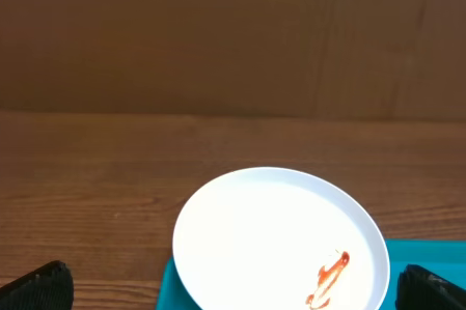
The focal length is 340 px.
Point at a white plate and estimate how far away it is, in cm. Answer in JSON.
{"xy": [269, 223], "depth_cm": 34.0}
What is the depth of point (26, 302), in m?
0.07
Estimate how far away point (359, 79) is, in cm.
57.6
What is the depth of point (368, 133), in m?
0.57
